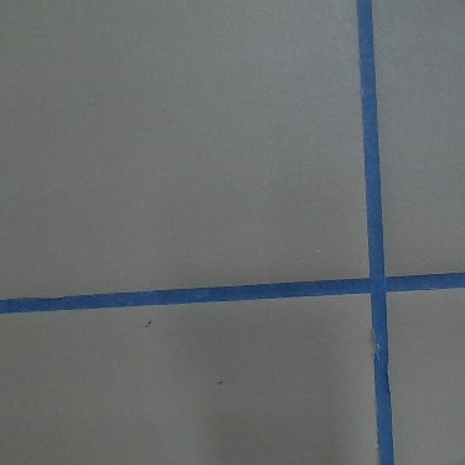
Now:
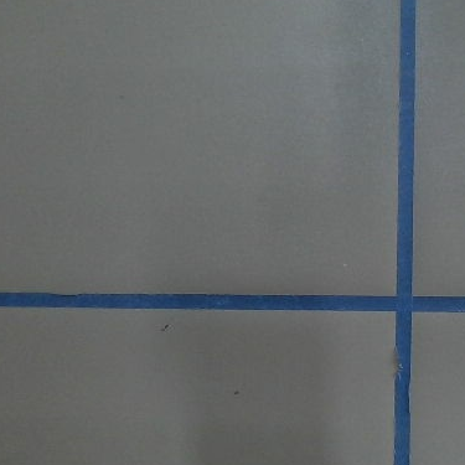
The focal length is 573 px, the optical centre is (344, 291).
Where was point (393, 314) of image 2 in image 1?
[368, 295]
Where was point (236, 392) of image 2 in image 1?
[220, 382]
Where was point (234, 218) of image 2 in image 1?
[209, 213]
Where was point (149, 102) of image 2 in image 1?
[120, 107]
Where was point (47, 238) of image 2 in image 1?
[32, 245]
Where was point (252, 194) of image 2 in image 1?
[224, 188]
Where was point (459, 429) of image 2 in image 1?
[439, 405]
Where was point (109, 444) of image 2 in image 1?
[102, 440]
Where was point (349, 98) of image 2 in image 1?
[311, 88]
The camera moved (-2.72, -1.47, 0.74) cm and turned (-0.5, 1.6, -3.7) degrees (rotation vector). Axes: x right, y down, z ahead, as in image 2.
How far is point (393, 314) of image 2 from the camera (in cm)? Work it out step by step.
Same point in image 1: (368, 295)
Lens distortion: small
Corrected for the turn = (368, 295) rotated by (0.5, -1.6, 3.7) degrees = (352, 291)
Parallax in x = 352 − 393 = -41 px
Pixels from centre = 352 − 344 = 8 px
Depth = (focal length × move right − pixels from centre × move ahead) ÷ parallax = (573 × (-2.72) − 8 × 0.74) ÷ (-41) = (-1558.56 − 5.92) ÷ (-41) = -1564.48 ÷ (-41) = 38.2 cm
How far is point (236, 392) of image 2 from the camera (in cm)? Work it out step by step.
Same point in image 1: (220, 382)
Lens distortion: small
Corrected for the turn = (220, 382) rotated by (0.5, -1.6, 3.7) degrees = (198, 369)
Parallax in x = 198 − 236 = -38 px
Pixels from centre = 198 − 344 = -146 px
Depth = (focal length × move right − pixels from centre × move ahead) ÷ parallax = (573 × (-2.72) − (-146) × 0.74) ÷ (-38) = (-1558.56 − (-108.04)) ÷ (-38) = -1450.52 ÷ (-38) = 38.2 cm
